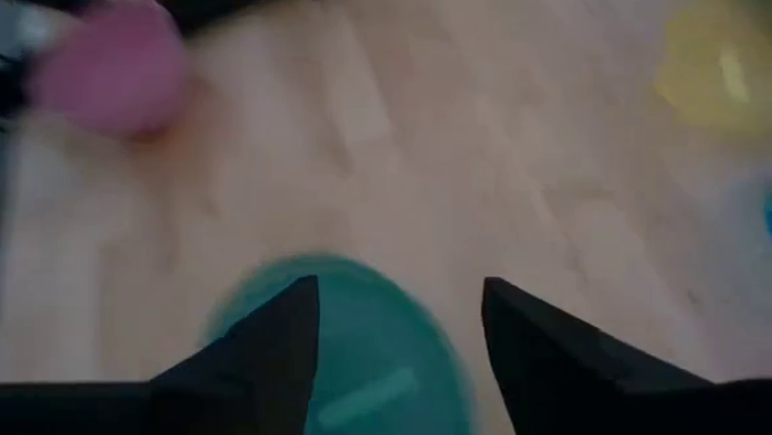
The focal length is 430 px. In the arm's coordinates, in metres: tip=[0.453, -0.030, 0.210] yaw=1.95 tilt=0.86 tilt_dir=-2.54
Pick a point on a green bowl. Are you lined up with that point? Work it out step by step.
Green bowl: at (390, 422)
Going straight down, the gripper lands at: (447, 383)
Gap right in the picture ≈ -0.037 m
Gap up in the picture ≈ -0.024 m
Picture right, in the arm's axes = (cos(yaw), sin(yaw)) = (cos(1.95), sin(1.95)) = (-0.370, 0.929)
Picture up, in the arm's axes = (-sin(yaw), cos(yaw)) = (-0.929, -0.370)
Move = gap right * picture right + gap up * picture up = -0.037 * (-0.370, 0.929) + (-0.024) * (-0.929, -0.370) = (0.036, -0.025) m
Goal = tip + move = (0.453, -0.030) + (0.036, -0.025) = (0.489, -0.055) m
Length of the move = sqrt(0.036^2 + (-0.025)^2) = 0.044 m
Lined up (within 0.02 m)? 0.044 >= 0.02, so no
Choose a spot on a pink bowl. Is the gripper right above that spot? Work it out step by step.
Pink bowl: at (108, 79)
Going straight down, the gripper lands at: (447, 383)
Gap right in the picture ≈ -0.297 m
Gap up in the picture ≈ 0.281 m
Picture right, in the arm's axes = (cos(yaw), sin(yaw)) = (cos(1.95), sin(1.95)) = (-0.370, 0.929)
Picture up, in the arm's axes = (-sin(yaw), cos(yaw)) = (-0.929, -0.370)
Move = gap right * picture right + gap up * picture up = -0.297 * (-0.370, 0.929) + 0.281 * (-0.929, -0.370) = (-0.151, -0.380) m
Goal = tip + move = (0.453, -0.030) + (-0.151, -0.380) = (0.302, -0.410) m
Length of the move = sqrt((-0.151)^2 + (-0.380)^2) = 0.409 m
Lined up (within 0.02 m)? 0.409 >= 0.02, so no
